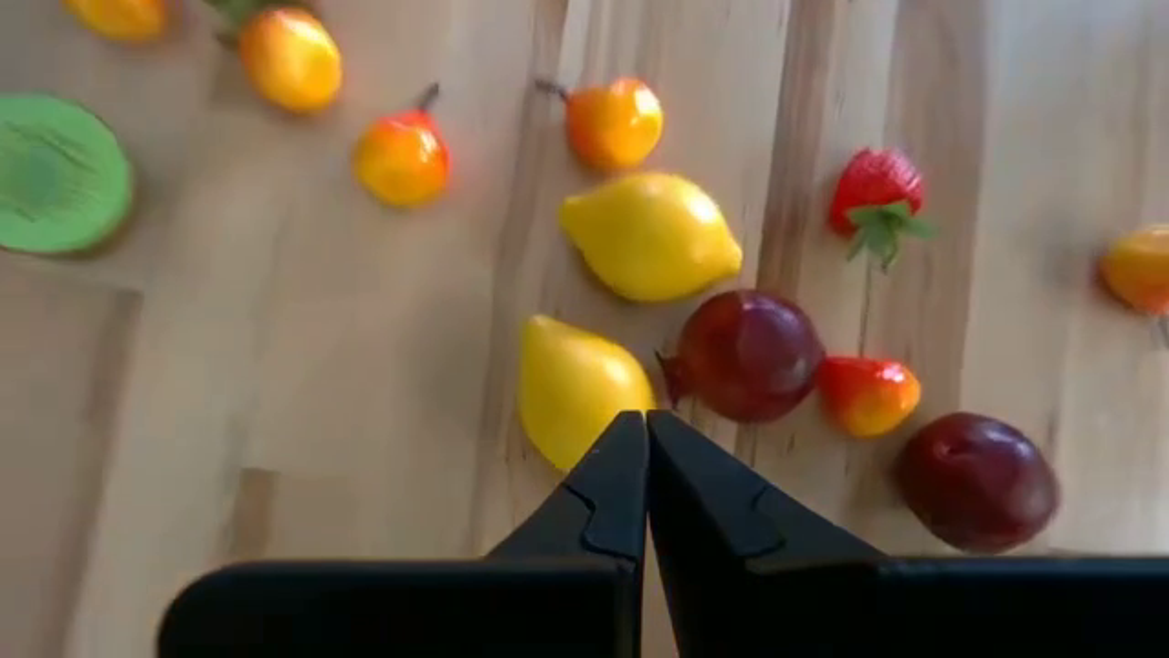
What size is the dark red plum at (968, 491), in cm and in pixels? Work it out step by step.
Real size ≈ 4.4 cm
Edge pixels: (931, 529), (1024, 436)
Size in the image = sqrt((1024 - 931)^2 + (529 - 436)^2) = 132 px
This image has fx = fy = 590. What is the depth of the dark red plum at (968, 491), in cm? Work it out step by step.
Depth = focal length * real size / size in the image = 590 * 4.4 / 132 = 19.7 cm
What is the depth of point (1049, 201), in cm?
24.0
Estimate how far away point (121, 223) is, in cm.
20.7
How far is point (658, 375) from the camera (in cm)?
22.0
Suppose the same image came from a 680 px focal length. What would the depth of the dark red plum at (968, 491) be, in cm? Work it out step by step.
Depth = focal length * real size / size in the image = 680 * 4.4 / 132 = 22.7 cm
